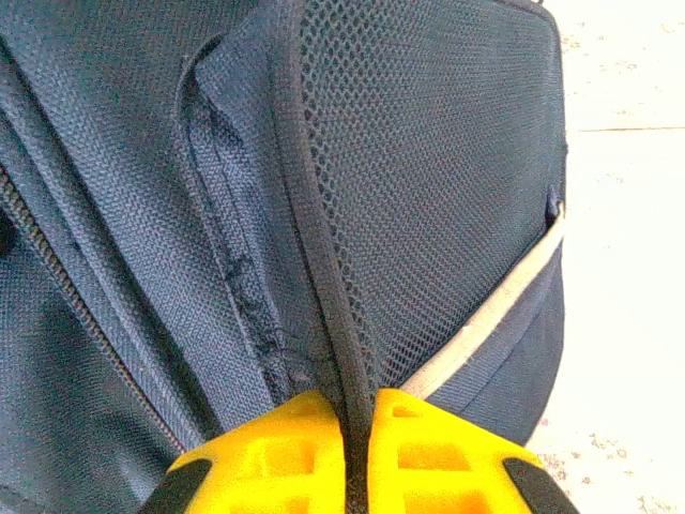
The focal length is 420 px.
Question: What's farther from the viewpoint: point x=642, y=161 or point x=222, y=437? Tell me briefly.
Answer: Point x=642, y=161 is the farther one.

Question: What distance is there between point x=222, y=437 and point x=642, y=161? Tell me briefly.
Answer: Roughly 779 millimetres in a straight line.

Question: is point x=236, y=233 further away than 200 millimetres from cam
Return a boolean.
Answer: false

